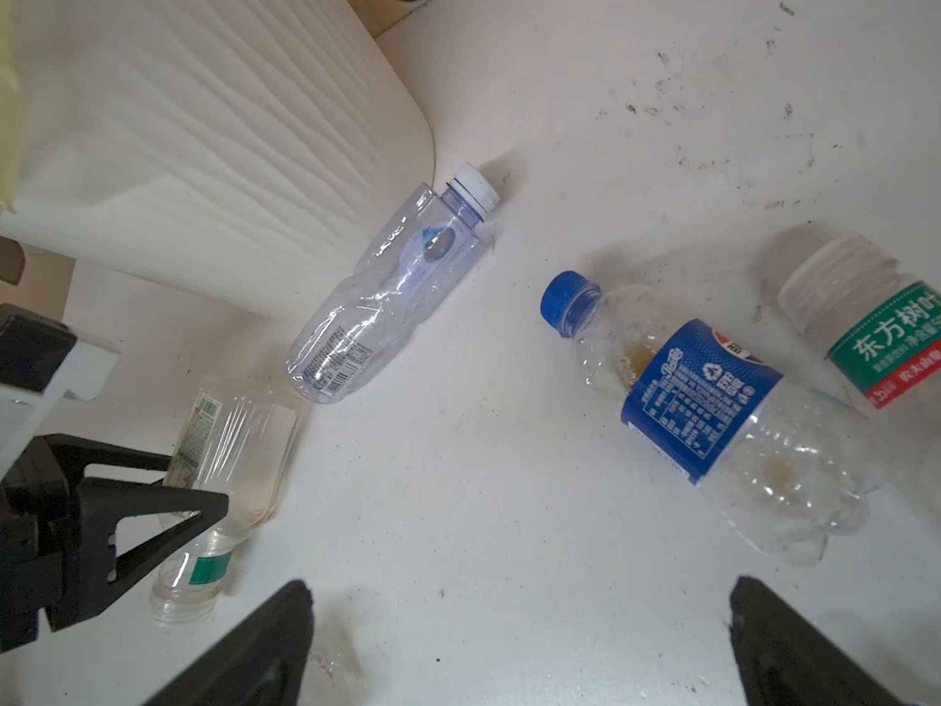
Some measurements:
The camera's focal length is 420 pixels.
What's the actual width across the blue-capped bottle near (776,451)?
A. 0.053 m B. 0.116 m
A.
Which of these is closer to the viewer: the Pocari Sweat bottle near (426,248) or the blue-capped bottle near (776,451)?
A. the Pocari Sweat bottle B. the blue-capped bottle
B.
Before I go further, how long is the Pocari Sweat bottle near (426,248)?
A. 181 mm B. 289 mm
A.
